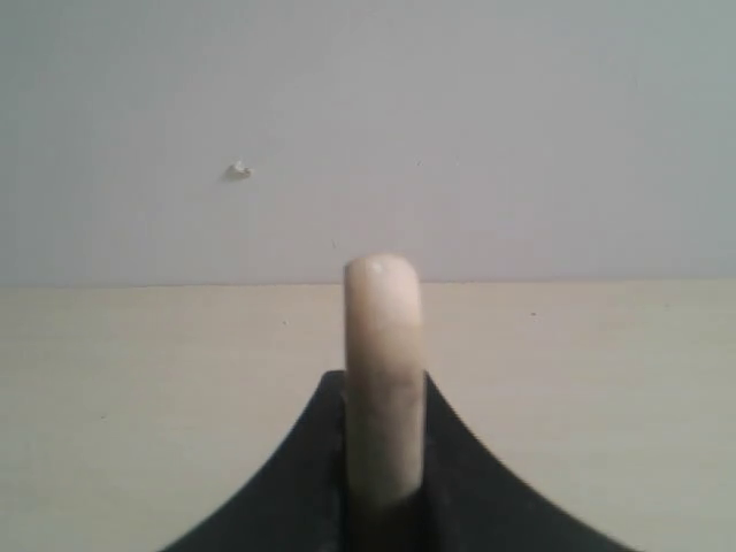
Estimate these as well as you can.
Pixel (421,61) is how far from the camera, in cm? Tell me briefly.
In camera coordinates, pixel (421,61) has a depth of 48.8 cm.
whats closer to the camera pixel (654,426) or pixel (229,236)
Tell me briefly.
Comparing pixel (654,426) with pixel (229,236), the nearer to the camera is pixel (654,426).
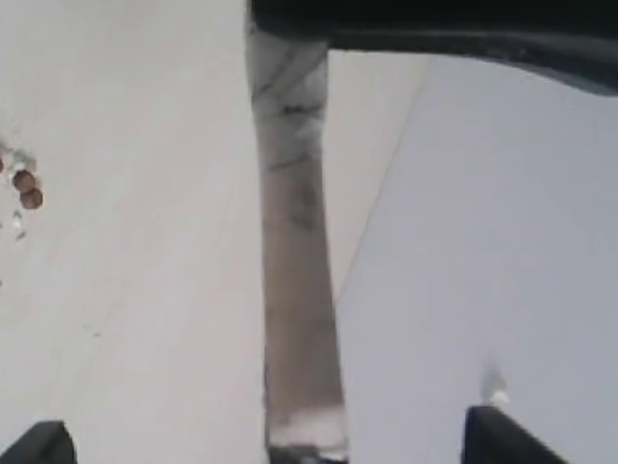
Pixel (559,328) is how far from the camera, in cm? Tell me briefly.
In camera coordinates, pixel (559,328) has a depth of 56.4 cm.
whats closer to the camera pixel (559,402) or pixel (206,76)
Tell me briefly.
Comparing pixel (559,402) with pixel (206,76), the nearer to the camera is pixel (206,76).
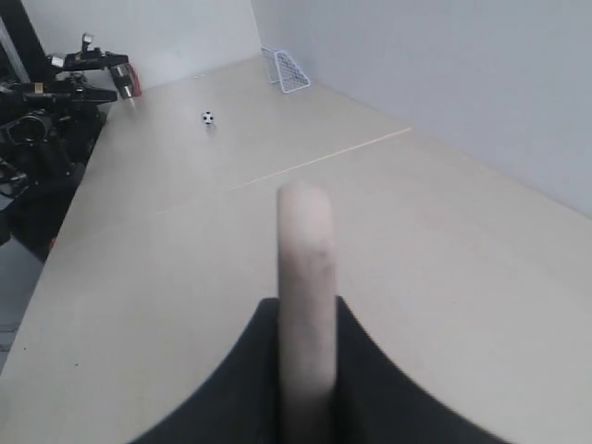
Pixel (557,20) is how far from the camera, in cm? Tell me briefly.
In camera coordinates, pixel (557,20) has a depth of 49.1 cm.
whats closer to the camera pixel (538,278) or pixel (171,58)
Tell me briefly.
Comparing pixel (538,278) with pixel (171,58), the nearer to the camera is pixel (538,278).
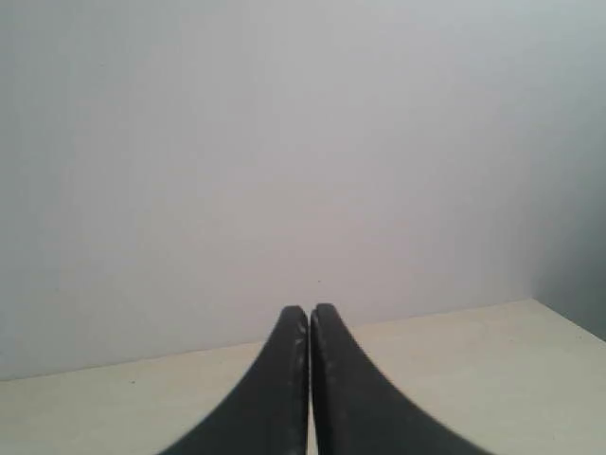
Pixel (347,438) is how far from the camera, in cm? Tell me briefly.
In camera coordinates, pixel (347,438) has a depth of 6.6 cm.
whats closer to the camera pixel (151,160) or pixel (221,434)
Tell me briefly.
Comparing pixel (151,160) with pixel (221,434), the nearer to the camera is pixel (221,434).
